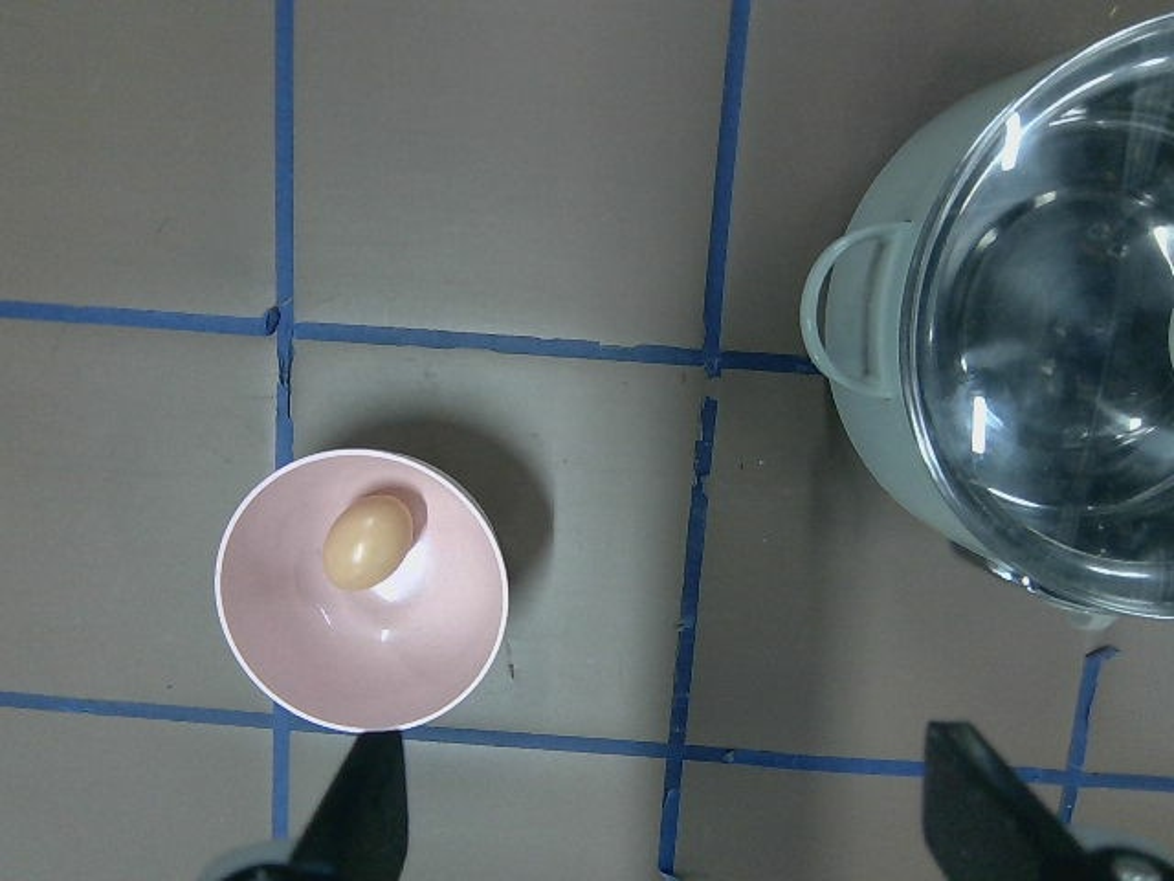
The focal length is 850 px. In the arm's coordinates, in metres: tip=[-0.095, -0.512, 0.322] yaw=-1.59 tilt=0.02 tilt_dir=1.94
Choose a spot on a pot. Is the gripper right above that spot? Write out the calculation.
Pot: pixel (993, 294)
Spot straight below the gripper: (626, 475)
Offset right in the picture ≈ 0.184 m
Offset up in the picture ≈ 0.096 m
Picture right, in the arm's axes = (cos(yaw), sin(yaw)) = (cos(-1.59), sin(-1.59)) = (-0.019, -1.000)
Picture up, in the arm's axes = (-sin(yaw), cos(yaw)) = (1.000, -0.019)
Move = offset right · picture right + offset up · picture up = 0.184 · (-0.019, -1.000) + 0.096 · (1.000, -0.019) = (0.093, -0.186) m
Goal = tip + move = (-0.095, -0.512) + (0.093, -0.186) = (-0.002, -0.698) m
Distance to move = √(0.093² + (-0.186)²) = 0.208 m
Lined up (within 0.02 m)? 0.208 ≥ 0.02, so no
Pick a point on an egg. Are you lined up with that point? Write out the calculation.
Egg: pixel (369, 540)
Spot straight below the gripper: (626, 475)
Offset right in the picture ≈ -0.139 m
Offset up in the picture ≈ -0.026 m
Picture right, in the arm's axes = (cos(yaw), sin(yaw)) = (cos(-1.59), sin(-1.59)) = (-0.019, -1.000)
Picture up, in the arm's axes = (-sin(yaw), cos(yaw)) = (1.000, -0.019)
Move = offset right · picture right + offset up · picture up = -0.139 · (-0.019, -1.000) + (-0.026) · (1.000, -0.019) = (-0.023, 0.139) m
Goal = tip + move = (-0.095, -0.512) + (-0.023, 0.139) = (-0.118, -0.373) m
Distance to move = √((-0.023)² + 0.139²) = 0.141 m
Lined up (within 0.02 m)? 0.141 ≥ 0.02, so no
